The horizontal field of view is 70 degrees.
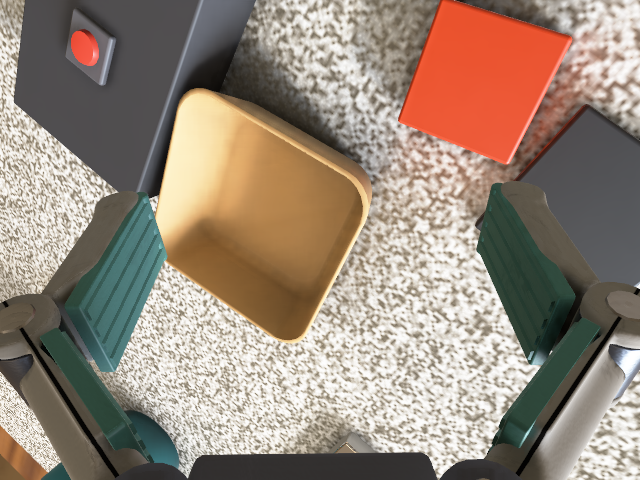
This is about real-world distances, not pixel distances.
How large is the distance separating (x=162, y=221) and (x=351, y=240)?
0.468ft

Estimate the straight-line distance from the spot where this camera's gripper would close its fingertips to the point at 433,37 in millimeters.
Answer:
130

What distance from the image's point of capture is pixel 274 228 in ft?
1.055

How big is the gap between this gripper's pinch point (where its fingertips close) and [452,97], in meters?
0.123

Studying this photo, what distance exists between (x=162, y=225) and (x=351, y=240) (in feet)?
0.474

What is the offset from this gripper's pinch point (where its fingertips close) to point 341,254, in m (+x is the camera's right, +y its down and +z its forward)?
(0.013, 0.015, 0.130)

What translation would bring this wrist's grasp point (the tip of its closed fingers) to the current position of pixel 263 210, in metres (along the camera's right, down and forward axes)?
(-0.039, -0.015, 0.184)

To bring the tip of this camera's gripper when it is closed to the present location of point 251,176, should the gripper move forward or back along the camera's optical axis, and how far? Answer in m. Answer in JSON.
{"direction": "forward", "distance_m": 0.177}

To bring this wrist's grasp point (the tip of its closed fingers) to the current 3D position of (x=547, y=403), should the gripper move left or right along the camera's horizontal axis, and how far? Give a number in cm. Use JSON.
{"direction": "right", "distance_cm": 3.8}

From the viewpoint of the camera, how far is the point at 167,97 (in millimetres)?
263

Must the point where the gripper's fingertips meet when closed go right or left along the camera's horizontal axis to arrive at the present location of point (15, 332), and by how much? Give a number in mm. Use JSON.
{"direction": "left", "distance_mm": 59}

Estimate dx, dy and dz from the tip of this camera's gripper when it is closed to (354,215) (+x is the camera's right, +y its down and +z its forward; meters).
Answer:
(0.022, -0.009, 0.151)

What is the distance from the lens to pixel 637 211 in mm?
217

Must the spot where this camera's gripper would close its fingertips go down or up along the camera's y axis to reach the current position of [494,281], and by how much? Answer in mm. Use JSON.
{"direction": "down", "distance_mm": 18}

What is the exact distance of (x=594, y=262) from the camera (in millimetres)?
234

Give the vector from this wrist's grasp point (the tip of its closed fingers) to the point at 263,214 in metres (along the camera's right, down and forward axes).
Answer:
(-0.040, -0.012, 0.185)

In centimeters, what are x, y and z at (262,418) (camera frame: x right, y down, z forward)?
(-5.2, 16.1, 41.1)

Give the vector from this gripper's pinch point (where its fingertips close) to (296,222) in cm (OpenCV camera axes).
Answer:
(-1.6, -0.6, 17.5)

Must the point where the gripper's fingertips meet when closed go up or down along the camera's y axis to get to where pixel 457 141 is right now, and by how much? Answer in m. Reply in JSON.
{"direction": "up", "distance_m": 0.043}

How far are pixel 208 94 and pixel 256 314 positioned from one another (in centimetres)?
14.4
